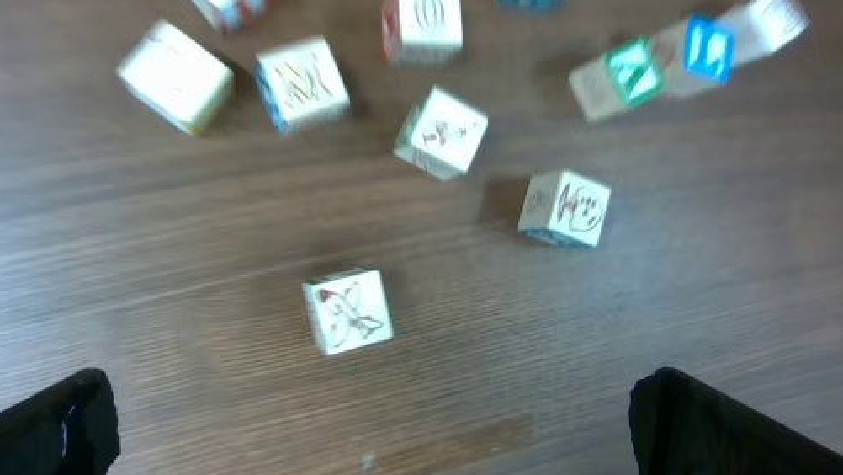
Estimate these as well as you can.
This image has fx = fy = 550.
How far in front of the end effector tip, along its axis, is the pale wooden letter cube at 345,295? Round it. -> about 12 centimeters
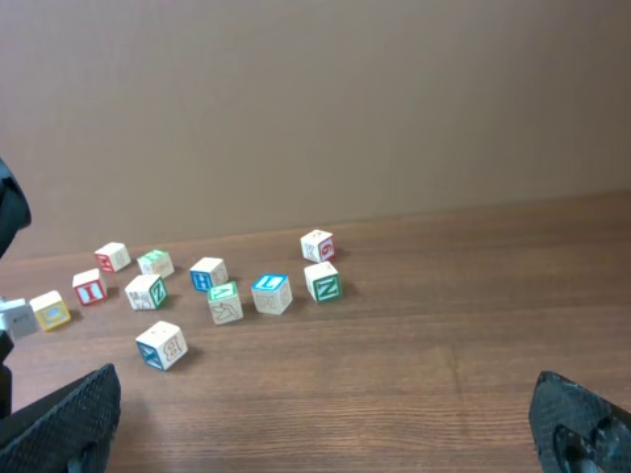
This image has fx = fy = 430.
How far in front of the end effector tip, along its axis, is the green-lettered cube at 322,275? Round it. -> about 32 centimeters
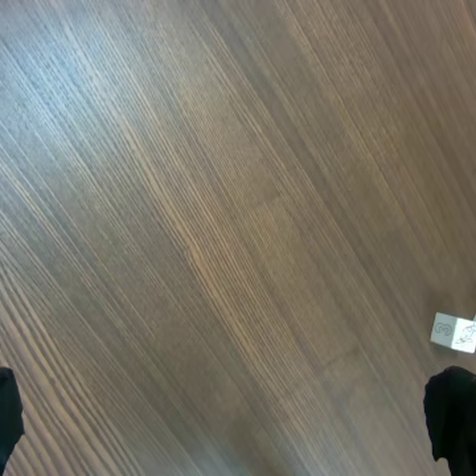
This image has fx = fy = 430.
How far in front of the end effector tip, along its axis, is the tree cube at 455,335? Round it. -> about 26 centimeters
